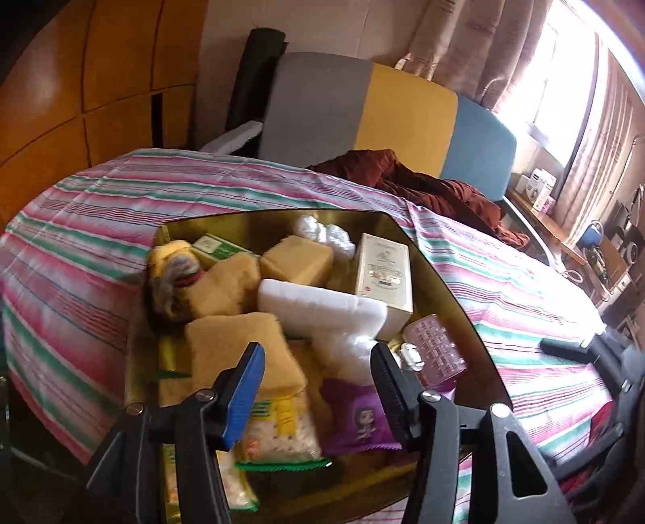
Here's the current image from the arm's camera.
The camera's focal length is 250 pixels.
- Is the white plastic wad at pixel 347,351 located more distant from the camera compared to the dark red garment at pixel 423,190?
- Nope.
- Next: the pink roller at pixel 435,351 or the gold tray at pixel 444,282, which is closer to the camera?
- The pink roller.
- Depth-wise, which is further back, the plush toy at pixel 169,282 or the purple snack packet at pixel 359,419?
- The plush toy.
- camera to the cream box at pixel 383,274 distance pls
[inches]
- Roughly 8.6in.
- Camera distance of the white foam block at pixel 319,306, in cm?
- Roughly 17.7cm.
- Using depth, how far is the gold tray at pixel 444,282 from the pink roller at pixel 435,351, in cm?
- Roughly 7.3cm.
